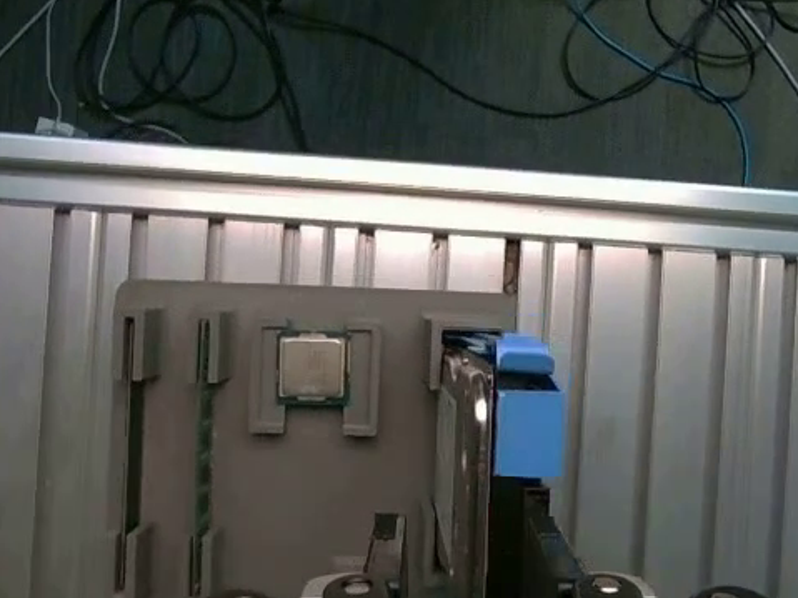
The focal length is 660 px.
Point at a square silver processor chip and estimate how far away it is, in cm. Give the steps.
Position in the image: (310, 357)
Edges: (279, 368), (347, 368)
Size in pixels = 347 - 279 = 68 px
Actual size ≈ 3.4 cm
Distance = focal length * actual size / size in pixels = 660 * 3.4 / 68 = 33.0 cm
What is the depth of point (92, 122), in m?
1.171
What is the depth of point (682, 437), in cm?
36.5
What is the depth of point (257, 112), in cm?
118.0
